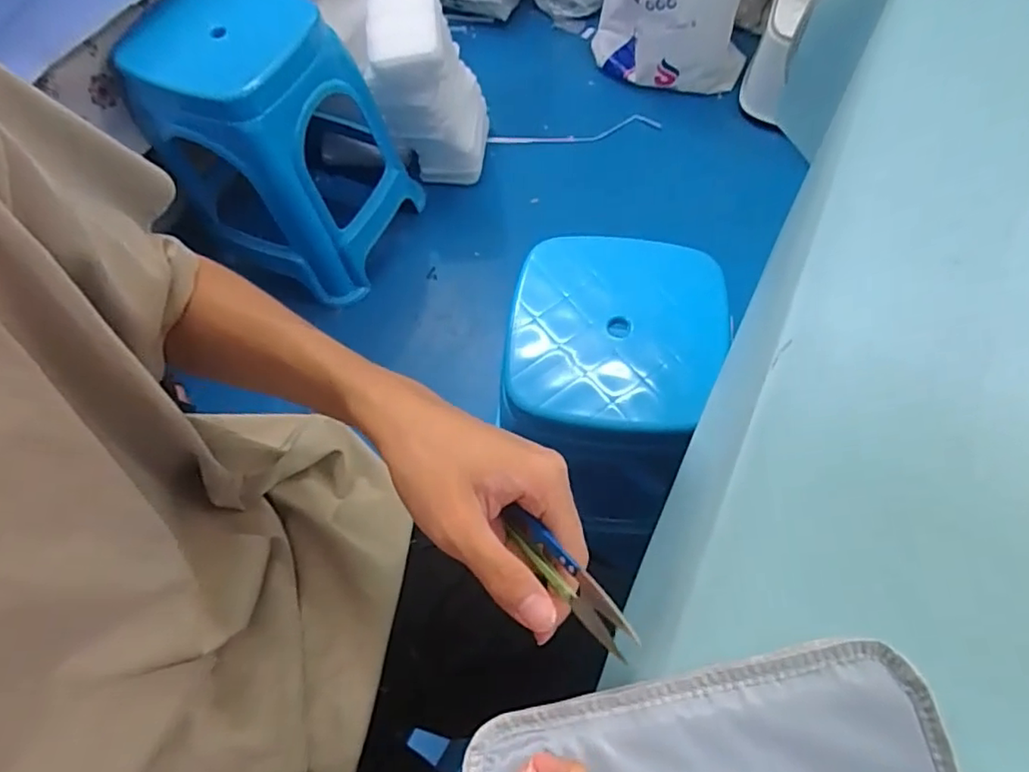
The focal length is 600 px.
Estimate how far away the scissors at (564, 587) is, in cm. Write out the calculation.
Edges: (506, 507), (636, 643)
Physical span across the line of sight ≈ 9.5 cm
Span in pixels = sqrt((636 - 506)^2 + (643 - 507)^2) = 188 px
Depth = focal length * physical span / span in pixels = 600 * 9.5 / 188 = 30.3 cm
